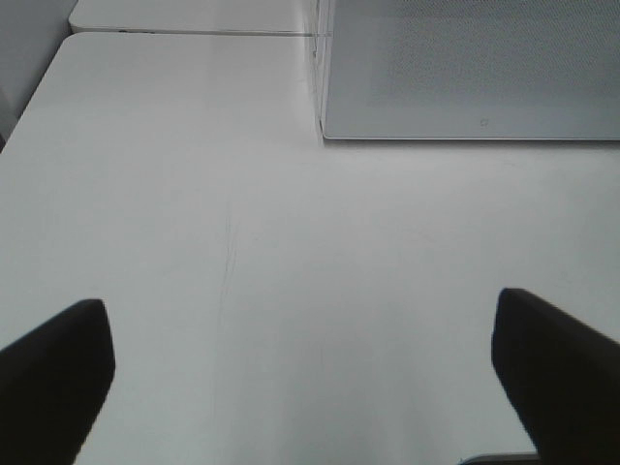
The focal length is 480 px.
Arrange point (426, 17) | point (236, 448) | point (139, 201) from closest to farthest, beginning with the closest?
point (236, 448), point (426, 17), point (139, 201)

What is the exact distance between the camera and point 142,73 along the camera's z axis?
62.9 cm

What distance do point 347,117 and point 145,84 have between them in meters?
0.278

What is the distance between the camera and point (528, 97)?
0.493m

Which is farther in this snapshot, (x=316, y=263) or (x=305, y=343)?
(x=316, y=263)

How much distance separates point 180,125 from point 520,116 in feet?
1.235

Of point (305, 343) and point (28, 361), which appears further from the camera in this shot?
point (305, 343)

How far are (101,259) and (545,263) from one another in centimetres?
39.7

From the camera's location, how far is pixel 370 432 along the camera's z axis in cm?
33.4

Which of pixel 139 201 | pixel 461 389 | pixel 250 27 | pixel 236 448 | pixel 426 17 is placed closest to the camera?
pixel 236 448

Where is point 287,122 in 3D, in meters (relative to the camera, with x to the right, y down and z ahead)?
(-0.025, -0.105, 0.564)

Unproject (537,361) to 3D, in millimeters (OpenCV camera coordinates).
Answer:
(49, 32, 103)

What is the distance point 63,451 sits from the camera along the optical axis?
98mm

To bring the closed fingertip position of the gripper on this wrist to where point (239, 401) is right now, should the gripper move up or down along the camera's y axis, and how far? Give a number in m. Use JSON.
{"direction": "down", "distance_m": 0.106}

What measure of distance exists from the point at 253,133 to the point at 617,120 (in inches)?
15.55

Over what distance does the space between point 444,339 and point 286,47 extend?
46.3 centimetres

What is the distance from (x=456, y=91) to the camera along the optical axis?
0.485 meters

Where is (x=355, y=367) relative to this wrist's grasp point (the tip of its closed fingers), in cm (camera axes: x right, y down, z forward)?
(3.6, 8.7, 24.5)

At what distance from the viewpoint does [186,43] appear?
0.680 m

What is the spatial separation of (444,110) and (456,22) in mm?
95

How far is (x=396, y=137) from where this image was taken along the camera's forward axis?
1.730 feet

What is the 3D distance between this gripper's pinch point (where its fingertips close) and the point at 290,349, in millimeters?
265

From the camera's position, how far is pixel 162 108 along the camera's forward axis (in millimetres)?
579

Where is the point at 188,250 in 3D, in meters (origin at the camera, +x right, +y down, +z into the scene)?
(-0.109, 0.036, 0.437)

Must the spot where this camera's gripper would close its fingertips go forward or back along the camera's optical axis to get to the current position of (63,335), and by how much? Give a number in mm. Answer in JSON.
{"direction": "back", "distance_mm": 22}

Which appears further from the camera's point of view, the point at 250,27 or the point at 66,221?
the point at 250,27

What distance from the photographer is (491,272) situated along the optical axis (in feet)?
1.388
